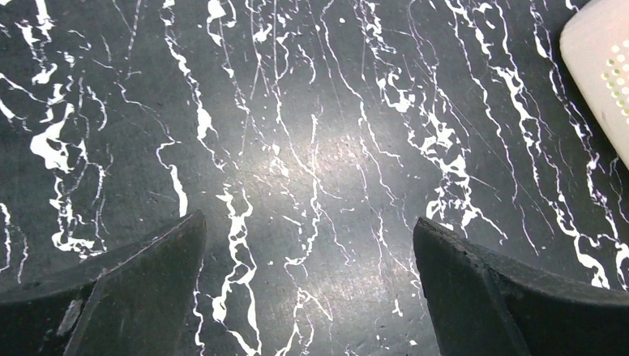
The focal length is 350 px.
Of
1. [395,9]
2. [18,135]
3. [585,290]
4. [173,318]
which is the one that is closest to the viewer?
[585,290]

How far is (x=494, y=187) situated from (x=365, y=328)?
19.1 centimetres

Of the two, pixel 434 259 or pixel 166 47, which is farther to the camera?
pixel 166 47

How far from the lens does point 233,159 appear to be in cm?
31.2

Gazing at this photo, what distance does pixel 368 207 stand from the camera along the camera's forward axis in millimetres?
330

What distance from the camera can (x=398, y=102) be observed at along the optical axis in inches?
13.69

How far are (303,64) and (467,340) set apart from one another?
286 millimetres

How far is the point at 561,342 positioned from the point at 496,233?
316 millimetres

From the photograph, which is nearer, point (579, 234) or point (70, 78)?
point (70, 78)

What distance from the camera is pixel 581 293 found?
0.073 meters

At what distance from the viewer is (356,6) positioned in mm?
351

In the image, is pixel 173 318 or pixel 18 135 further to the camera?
pixel 18 135

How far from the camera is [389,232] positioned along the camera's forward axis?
331mm

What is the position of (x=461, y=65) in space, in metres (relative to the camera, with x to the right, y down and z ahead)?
(0.154, -0.118, 0.365)

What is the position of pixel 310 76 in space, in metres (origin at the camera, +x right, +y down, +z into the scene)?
(-0.003, -0.097, 0.334)

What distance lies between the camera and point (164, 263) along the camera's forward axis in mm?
104

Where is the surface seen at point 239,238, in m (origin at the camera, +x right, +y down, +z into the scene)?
(-0.065, 0.053, 0.305)

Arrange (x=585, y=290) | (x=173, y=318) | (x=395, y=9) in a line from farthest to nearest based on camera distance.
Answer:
(x=395, y=9) > (x=173, y=318) > (x=585, y=290)

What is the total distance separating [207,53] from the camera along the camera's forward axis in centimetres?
31.9

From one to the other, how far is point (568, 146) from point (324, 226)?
28.4cm

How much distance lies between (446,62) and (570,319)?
0.345 m

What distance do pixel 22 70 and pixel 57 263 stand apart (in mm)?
164

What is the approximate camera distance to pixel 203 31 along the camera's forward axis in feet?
1.052
